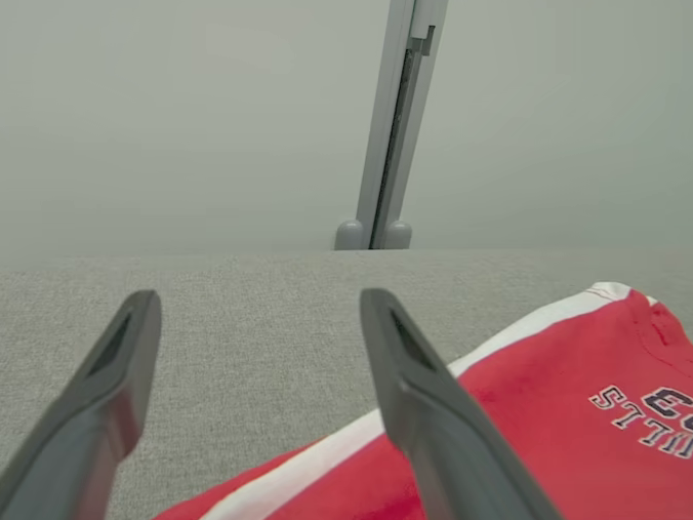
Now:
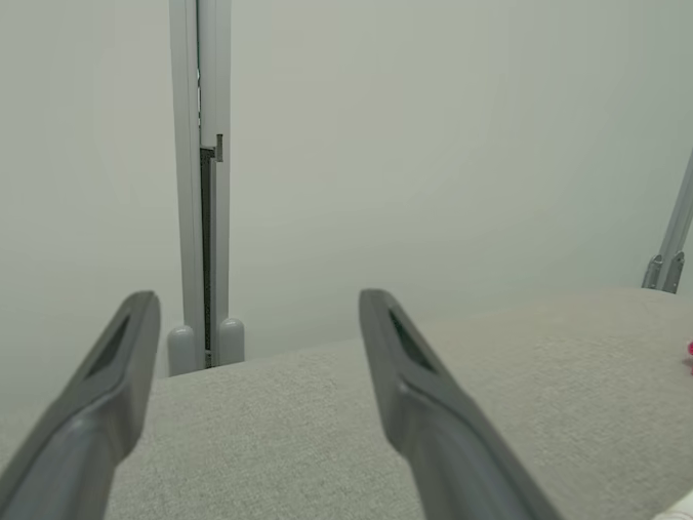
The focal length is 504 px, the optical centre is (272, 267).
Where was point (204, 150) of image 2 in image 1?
[413, 40]
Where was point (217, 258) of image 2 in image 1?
[401, 158]
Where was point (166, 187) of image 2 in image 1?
[368, 77]
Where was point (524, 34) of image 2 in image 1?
out of view
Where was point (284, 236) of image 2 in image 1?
[472, 144]
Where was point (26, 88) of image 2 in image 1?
out of view
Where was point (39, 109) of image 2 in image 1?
out of view
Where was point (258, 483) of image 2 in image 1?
[482, 333]
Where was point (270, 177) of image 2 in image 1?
[472, 79]
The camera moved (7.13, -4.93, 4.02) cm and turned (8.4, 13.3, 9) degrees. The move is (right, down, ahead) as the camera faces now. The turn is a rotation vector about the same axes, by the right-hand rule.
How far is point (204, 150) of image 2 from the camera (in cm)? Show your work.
In image 1: (413, 40)
Lens distortion: small
Corrected for the turn = (413, 40) rotated by (-8.4, -13.3, -9) degrees = (260, 120)
Disparity in x = 260 - 204 = 56 px
Pixels from centre = 260 - 272 = -12 px
Depth = (focal length · move right - pixels from centre · move ahead) / disparity = (504 · 7.13 - (-12) · 4.02) / 56 = (3593.52 - (-48.24)) / 56 = 3641.76 / 56 = 65.0 cm
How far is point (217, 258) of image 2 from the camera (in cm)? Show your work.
In image 1: (401, 158)
Lens distortion: small
Corrected for the turn = (401, 158) rotated by (-8.4, -13.3, -9) degrees = (268, 227)
Disparity in x = 268 - 217 = 51 px
Pixels from centre = 268 - 272 = -4 px
Depth = (focal length · move right - pixels from centre · move ahead) / disparity = (504 · 7.13 - (-4) · 4.02) / 51 = (3593.52 - (-16.08)) / 51 = 3609.6 / 51 = 70.8 cm
